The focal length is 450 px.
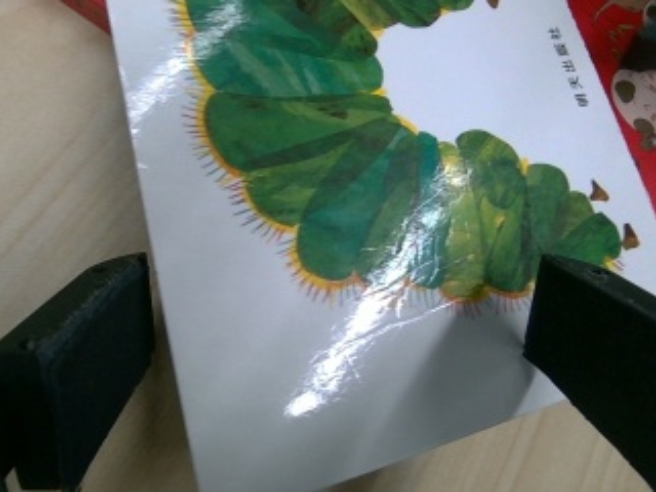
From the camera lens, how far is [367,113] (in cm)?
10.6

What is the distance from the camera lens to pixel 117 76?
0.115m

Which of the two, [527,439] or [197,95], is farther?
[527,439]

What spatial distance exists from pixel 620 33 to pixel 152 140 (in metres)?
0.167

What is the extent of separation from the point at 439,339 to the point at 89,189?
0.293 ft

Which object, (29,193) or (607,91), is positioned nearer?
(29,193)

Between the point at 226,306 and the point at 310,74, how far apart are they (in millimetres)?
56

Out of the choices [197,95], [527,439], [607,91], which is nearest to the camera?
[197,95]

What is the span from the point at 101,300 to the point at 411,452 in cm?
7.1

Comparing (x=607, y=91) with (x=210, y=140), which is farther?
(x=607, y=91)

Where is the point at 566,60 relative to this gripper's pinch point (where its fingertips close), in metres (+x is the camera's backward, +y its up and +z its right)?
(-0.014, 0.059, 0.064)

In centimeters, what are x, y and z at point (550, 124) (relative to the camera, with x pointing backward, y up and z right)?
(-12.1, 3.2, 5.9)

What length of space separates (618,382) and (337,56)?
0.286 ft

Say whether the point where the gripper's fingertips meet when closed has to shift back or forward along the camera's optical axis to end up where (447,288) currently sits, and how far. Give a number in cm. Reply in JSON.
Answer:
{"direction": "back", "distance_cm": 1.8}

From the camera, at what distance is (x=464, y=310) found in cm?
9.5

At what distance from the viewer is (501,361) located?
0.314 ft

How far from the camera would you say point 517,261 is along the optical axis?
4.18 inches

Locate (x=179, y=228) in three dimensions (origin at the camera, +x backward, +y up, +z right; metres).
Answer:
(-0.083, 0.003, -0.028)

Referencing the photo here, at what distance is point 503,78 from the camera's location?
0.120m

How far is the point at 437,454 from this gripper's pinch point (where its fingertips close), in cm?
5.4

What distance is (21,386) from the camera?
54mm

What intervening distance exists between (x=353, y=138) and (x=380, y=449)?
2.73 inches

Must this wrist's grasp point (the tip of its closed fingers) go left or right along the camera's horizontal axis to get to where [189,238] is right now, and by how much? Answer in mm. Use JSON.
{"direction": "left", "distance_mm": 29}

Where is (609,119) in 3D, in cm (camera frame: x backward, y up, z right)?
(-12.7, 3.5, 7.8)

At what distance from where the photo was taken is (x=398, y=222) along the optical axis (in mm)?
104

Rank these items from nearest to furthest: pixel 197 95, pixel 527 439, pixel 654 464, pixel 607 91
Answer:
pixel 654 464
pixel 197 95
pixel 527 439
pixel 607 91

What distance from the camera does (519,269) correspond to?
0.103m
